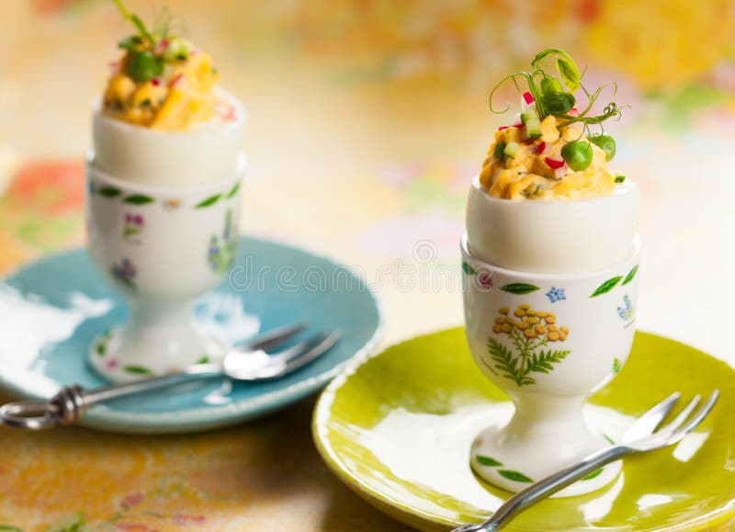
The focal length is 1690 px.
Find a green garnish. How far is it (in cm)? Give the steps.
Pixel: (557, 92)
Edges: (516, 72), (617, 118)
Size in the image = √((617 − 516)² + (118 − 72)²) = 111 px
Real size ≈ 2.9 cm
Distance from the camera = focal length × real size ÷ size in the image = 1690 × 2.9 ÷ 111 = 44.2 cm
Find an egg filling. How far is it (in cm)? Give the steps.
Pixel: (551, 139)
Edges: (538, 199), (568, 54)
Size in the image = √((568 − 538)² + (199 − 54)²) = 148 px
Real size ≈ 3.9 cm
Distance from the camera = focal length × real size ÷ size in the image = 1690 × 3.9 ÷ 148 = 44.5 cm
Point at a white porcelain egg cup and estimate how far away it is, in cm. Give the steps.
Pixel: (549, 322)
Edges: (538, 480), (558, 201)
Size in the image = √((558 − 538)² + (480 − 201)²) = 280 px
Real size ≈ 7.4 cm
Distance from the camera = focal length × real size ÷ size in the image = 1690 × 7.4 ÷ 280 = 44.7 cm
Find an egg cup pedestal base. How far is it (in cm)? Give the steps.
Pixel: (539, 446)
Edges: (471, 449), (609, 442)
Size in the image = √((609 − 471)² + (449 − 442)²) = 138 px
Real size ≈ 3.9 cm
Distance from the camera = focal length × real size ÷ size in the image = 1690 × 3.9 ÷ 138 = 47.8 cm
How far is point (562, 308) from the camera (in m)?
0.445
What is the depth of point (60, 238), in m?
0.706
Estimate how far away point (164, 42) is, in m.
0.526
